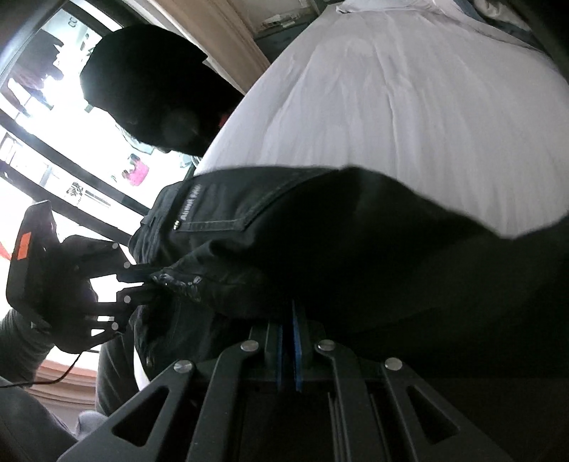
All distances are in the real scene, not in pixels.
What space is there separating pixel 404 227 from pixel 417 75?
9.70 inches

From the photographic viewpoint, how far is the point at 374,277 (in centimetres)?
12.8

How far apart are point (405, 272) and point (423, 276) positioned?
0.041 ft

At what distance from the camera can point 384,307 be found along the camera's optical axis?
0.122 meters

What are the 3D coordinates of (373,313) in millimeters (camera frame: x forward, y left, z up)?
(124, -56, -46)

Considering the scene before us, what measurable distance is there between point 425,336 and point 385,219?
7.9 cm

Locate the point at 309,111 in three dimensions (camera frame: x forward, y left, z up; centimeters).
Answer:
(24.0, -3.3, 16.4)

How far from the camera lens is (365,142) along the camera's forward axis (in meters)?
0.184

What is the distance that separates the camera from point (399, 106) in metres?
0.181

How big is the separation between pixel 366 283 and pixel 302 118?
21.2cm

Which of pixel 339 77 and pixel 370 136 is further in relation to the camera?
pixel 339 77

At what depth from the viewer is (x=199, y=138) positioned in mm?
827

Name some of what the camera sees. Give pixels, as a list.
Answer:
- jeans [319,220]

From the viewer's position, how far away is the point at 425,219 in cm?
11.9

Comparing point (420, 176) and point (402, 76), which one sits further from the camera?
point (402, 76)

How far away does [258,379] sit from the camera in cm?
6.3

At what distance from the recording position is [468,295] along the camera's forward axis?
0.099 meters

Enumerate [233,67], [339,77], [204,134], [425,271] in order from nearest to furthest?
[425,271] < [339,77] < [204,134] < [233,67]
